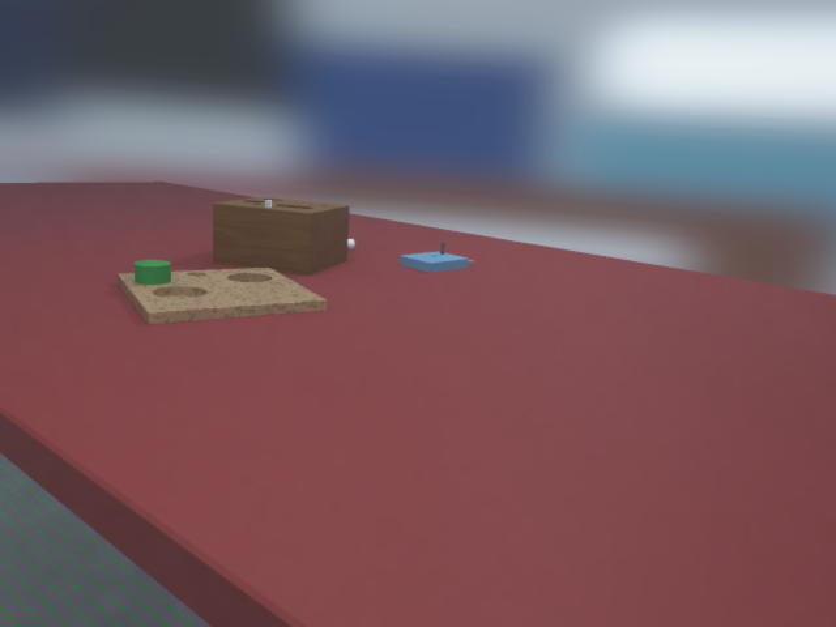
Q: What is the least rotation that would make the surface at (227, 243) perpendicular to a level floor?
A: 0°
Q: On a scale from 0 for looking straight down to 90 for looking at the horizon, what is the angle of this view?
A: 75°
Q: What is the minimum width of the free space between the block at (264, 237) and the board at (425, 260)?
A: 3 inches
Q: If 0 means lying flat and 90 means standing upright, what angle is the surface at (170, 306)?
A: 2°
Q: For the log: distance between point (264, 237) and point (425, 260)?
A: 8 inches
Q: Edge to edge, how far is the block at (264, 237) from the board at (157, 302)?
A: 1 inch
